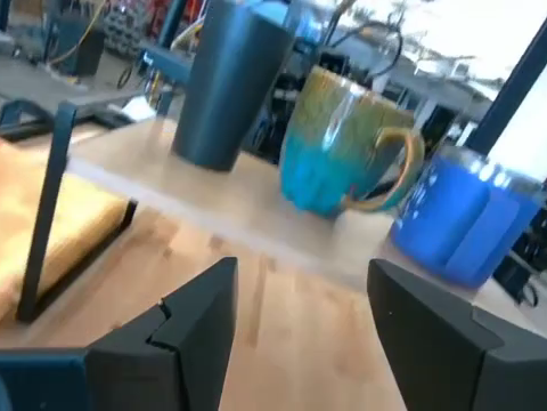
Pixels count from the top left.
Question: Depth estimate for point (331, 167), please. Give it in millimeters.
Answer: Roughly 305 millimeters.

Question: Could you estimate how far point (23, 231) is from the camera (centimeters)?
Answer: Roughly 35.8 centimeters.

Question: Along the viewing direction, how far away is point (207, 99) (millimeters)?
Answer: Roughly 306 millimeters.

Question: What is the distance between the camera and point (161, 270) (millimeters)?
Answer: Roughly 422 millimeters.

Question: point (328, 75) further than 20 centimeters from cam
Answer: Yes.

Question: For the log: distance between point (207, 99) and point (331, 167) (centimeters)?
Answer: Roughly 11.6 centimeters.

